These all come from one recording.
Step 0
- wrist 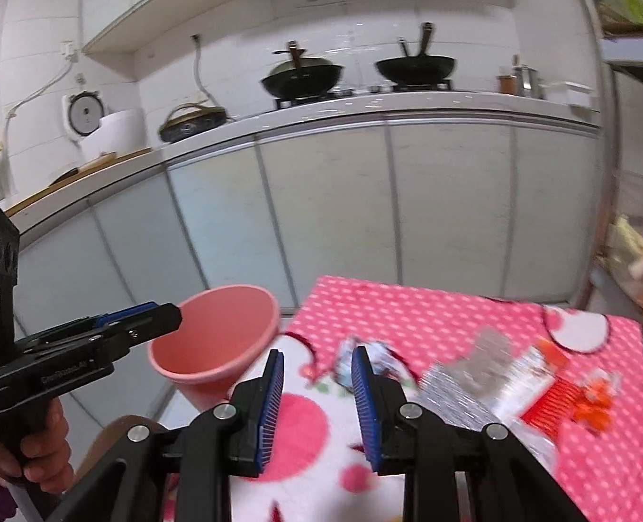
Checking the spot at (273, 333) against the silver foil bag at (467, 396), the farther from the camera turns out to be the spot at (273, 333).
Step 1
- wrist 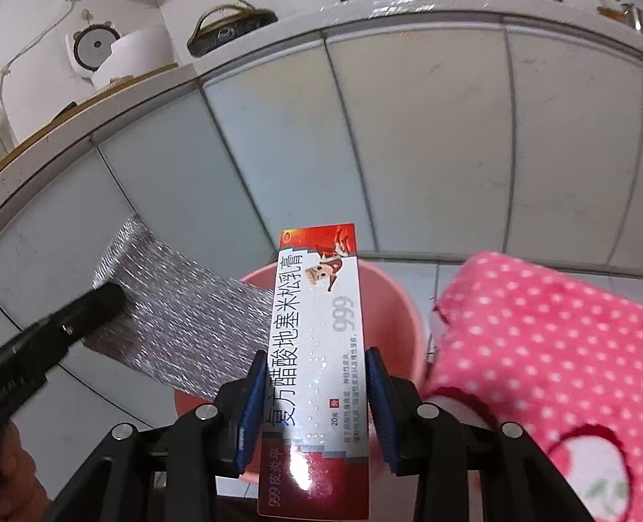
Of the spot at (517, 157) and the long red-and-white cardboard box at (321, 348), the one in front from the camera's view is the long red-and-white cardboard box at (321, 348).
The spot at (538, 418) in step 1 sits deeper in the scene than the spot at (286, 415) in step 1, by 38 millimeters.
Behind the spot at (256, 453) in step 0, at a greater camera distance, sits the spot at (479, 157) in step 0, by 674 millimeters.
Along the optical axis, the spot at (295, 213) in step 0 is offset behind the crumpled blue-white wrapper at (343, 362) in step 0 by 656 millimeters.
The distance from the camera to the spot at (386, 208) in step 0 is 873 millimeters.
